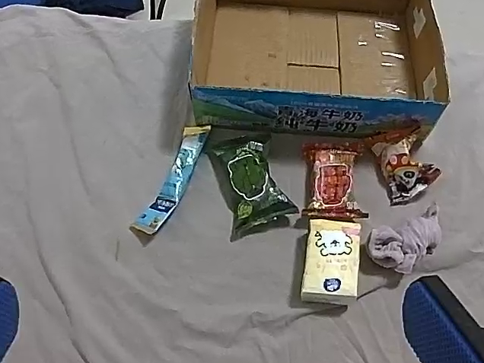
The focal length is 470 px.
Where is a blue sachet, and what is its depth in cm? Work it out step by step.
Pixel: (169, 188)
Edge pixels: (144, 234), (204, 125)
Size in the image = sqrt((204 - 144)**2 + (234 - 125)**2) = 124 px
True size ~ 16.2 cm
Depth = focal length * true size / size in the image = 470 * 16.2 / 124 = 61.4 cm
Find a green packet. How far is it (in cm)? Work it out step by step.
Pixel: (250, 183)
Edge pixels: (244, 138), (267, 225)
Size in the image = sqrt((267 - 244)**2 + (225 - 138)**2) = 90 px
True size ~ 11.2 cm
Depth = focal length * true size / size in the image = 470 * 11.2 / 90 = 58.5 cm
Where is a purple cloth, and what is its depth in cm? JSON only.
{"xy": [409, 241], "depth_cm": 49.4}
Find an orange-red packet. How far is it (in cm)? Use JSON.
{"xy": [404, 167], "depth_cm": 54.5}
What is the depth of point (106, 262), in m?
0.54
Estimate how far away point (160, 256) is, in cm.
54.5
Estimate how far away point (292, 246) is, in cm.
54.1
